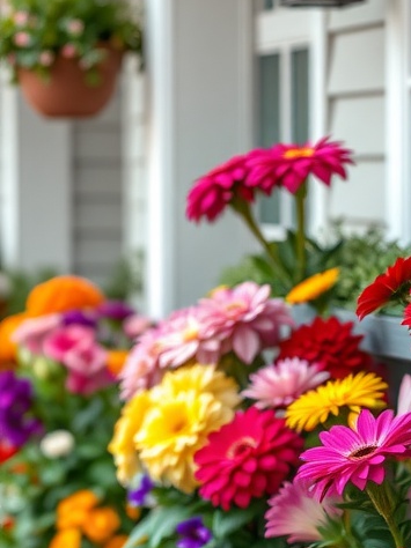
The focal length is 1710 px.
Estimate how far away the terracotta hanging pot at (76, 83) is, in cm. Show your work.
Edge pixels: (17, 80), (122, 65)
Real size ≈ 31.5 cm
Size in pixels = √((122 − 17)² + (80 − 65)²) = 106 px
Depth = focal length × real size / size in pixels = 1710 × 31.5 / 106 = 508.2 cm
